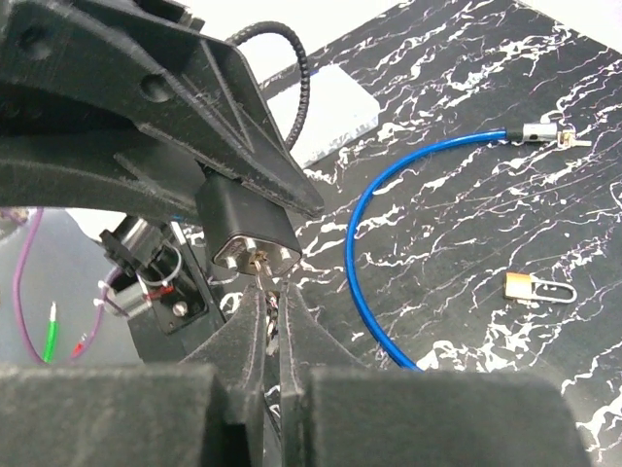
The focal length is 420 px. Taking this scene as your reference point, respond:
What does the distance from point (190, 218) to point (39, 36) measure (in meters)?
0.077

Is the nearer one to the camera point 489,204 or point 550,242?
point 550,242

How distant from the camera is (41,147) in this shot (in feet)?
0.420

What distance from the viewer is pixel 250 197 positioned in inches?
5.81

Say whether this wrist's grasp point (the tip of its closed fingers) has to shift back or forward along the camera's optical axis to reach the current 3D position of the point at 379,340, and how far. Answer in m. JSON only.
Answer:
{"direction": "forward", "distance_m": 0.350}

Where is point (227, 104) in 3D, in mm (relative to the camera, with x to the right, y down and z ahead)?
(-31, -47, 154)

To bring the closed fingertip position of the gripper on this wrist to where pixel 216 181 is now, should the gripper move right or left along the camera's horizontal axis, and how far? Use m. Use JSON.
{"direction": "left", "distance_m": 0.020}

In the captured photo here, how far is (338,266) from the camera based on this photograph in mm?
564

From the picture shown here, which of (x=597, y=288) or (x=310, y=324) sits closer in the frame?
(x=310, y=324)

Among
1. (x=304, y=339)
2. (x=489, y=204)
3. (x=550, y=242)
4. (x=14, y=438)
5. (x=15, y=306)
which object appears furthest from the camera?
(x=15, y=306)

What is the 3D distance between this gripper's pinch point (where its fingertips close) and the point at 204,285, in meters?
0.458

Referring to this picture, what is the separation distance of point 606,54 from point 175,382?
0.830 metres

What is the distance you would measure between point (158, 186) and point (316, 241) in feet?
1.458

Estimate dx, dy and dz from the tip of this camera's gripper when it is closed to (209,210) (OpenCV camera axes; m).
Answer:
(-0.022, -0.028, -0.004)

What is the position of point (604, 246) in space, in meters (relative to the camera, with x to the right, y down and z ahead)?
(0.343, 0.016, 0.516)

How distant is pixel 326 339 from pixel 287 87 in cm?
73.6

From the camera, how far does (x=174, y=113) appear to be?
128mm

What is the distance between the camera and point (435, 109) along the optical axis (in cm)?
67.4

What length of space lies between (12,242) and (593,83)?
96.9 centimetres

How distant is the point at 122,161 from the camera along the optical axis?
14.9 centimetres

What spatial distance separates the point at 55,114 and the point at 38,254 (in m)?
0.665

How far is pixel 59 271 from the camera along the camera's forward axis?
2.122 feet

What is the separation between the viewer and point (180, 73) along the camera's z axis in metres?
0.157

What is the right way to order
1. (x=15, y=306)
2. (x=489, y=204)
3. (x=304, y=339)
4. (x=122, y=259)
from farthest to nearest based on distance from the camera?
(x=15, y=306) → (x=489, y=204) → (x=122, y=259) → (x=304, y=339)

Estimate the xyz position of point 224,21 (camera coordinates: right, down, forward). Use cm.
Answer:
(-15.0, -36.6, 72.1)

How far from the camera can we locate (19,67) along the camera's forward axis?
3.83 inches
